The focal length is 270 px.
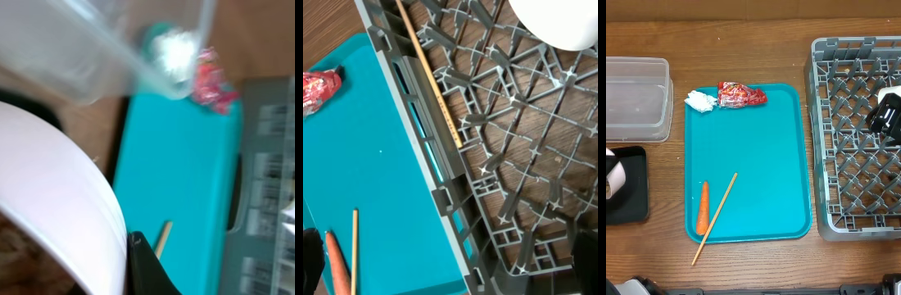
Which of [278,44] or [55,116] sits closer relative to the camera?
[55,116]

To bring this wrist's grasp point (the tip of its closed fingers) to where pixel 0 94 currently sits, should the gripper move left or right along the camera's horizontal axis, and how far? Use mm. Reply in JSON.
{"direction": "left", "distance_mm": 101}

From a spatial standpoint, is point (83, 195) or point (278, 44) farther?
point (278, 44)

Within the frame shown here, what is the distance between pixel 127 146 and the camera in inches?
11.70

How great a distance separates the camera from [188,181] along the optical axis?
1.324ft

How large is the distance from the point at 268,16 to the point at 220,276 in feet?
1.823

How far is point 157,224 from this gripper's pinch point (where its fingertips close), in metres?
0.259

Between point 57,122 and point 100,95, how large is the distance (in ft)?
0.146

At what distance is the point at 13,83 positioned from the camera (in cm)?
19.8

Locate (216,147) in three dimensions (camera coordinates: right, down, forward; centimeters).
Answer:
(11.7, 0.1, 47.0)

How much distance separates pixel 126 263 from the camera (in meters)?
0.076

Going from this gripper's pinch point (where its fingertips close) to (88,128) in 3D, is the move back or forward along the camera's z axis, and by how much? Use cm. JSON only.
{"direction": "forward", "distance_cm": 16.3}

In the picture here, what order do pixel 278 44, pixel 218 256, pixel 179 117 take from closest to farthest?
pixel 179 117 < pixel 218 256 < pixel 278 44

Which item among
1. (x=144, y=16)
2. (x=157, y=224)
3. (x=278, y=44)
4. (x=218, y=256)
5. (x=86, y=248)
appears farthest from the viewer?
(x=278, y=44)

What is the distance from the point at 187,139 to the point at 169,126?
5.2cm

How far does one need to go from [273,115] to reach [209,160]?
0.570 ft

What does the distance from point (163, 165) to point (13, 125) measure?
28.8 cm

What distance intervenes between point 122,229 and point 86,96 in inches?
6.75

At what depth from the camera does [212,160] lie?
0.463m

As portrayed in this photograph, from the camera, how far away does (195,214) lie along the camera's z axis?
16.59 inches

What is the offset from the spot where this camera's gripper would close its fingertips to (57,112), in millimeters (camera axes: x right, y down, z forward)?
(-71, -66, 135)

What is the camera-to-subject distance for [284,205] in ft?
1.551

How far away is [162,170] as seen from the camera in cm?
35.1

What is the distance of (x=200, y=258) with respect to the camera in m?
0.438

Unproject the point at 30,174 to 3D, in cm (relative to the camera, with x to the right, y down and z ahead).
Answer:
(-2.9, 0.7, 6.3)

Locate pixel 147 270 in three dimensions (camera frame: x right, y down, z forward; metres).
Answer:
(0.000, 0.030, 0.064)

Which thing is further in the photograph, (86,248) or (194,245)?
(194,245)
